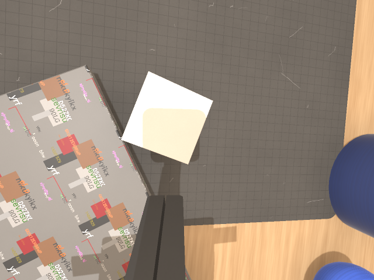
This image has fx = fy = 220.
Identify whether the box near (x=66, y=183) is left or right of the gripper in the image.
Left.
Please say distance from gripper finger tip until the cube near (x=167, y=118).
6.8 cm.
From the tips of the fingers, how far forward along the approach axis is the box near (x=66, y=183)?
4.9 cm.
